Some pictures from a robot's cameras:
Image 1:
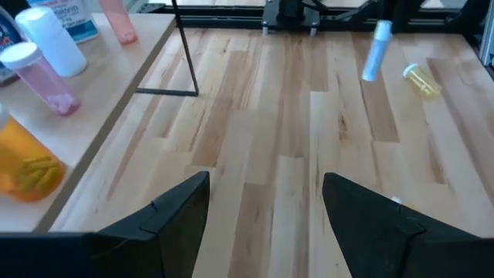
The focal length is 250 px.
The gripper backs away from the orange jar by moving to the right.
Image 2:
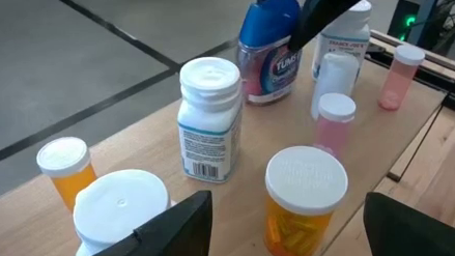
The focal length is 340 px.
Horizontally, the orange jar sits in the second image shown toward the right.
